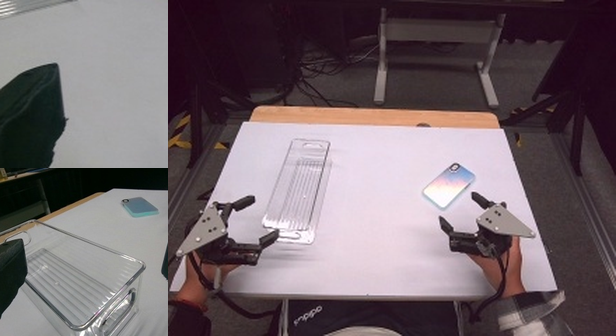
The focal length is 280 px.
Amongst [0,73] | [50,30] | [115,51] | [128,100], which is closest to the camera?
[128,100]

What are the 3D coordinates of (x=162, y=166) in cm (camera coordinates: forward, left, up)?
(20.6, -5.7, -6.1)

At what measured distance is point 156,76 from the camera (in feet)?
0.95

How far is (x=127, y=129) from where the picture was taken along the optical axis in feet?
0.77

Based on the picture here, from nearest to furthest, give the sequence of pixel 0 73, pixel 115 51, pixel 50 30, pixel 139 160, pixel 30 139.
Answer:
pixel 30 139 → pixel 139 160 → pixel 0 73 → pixel 115 51 → pixel 50 30

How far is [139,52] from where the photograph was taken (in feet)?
1.07

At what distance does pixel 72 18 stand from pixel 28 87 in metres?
0.32

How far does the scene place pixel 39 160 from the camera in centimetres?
8.6

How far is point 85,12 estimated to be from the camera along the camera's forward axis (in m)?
0.41

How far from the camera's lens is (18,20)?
380mm

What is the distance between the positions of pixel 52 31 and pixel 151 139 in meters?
0.19

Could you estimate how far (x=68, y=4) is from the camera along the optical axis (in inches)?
16.68

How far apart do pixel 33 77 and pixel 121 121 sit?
16.2 centimetres

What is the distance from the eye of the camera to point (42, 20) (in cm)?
38.2

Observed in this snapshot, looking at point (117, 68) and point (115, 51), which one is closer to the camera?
point (117, 68)

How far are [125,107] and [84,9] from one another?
0.667 ft

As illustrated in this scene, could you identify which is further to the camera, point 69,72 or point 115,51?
point 115,51

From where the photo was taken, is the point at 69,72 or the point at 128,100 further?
the point at 69,72

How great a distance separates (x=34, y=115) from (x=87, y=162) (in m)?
0.14

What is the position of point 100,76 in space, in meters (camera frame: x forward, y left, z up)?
(0.290, -0.017, 0.008)

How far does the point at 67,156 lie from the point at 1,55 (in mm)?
147

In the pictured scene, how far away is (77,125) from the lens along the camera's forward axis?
24.0 centimetres

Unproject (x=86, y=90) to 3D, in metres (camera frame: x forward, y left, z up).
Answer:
(0.274, -0.003, -0.006)
